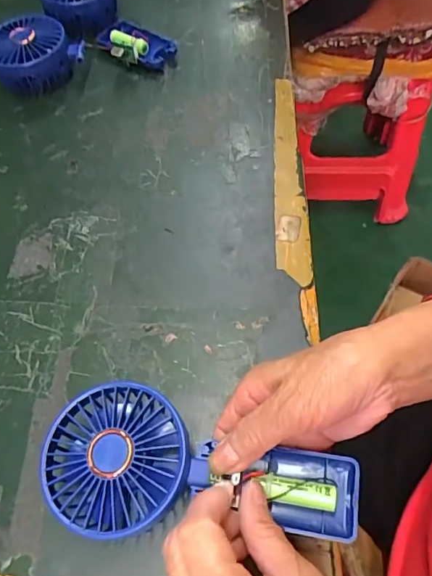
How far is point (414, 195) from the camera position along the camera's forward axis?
1.28 m

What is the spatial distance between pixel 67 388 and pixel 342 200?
1.01m

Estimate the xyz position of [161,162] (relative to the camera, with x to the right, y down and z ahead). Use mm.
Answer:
(-52, -119, 438)

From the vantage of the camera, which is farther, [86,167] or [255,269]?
[86,167]

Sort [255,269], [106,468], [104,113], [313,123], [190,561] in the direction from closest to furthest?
[190,561] < [106,468] < [255,269] < [104,113] < [313,123]

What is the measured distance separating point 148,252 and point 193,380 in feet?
0.39

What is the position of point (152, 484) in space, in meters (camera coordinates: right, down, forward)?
(-0.036, 0.111, 0.258)

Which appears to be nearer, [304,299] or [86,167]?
[304,299]

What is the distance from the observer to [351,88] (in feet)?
3.17

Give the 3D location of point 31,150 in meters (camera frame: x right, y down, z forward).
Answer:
(-0.184, -0.136, 0.459)

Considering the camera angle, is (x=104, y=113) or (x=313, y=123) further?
(x=313, y=123)

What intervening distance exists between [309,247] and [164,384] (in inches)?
6.45

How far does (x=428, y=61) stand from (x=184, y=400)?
892mm

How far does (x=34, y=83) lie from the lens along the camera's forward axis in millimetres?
481

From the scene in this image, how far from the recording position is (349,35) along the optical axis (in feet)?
2.86

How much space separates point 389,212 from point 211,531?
1144mm

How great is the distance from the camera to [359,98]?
1.01 m

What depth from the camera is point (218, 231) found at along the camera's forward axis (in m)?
0.40

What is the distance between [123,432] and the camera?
27.1 cm

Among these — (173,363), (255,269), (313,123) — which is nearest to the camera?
(173,363)

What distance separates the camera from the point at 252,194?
416 mm

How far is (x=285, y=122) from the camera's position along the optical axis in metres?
0.45

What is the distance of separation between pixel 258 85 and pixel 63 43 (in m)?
0.21
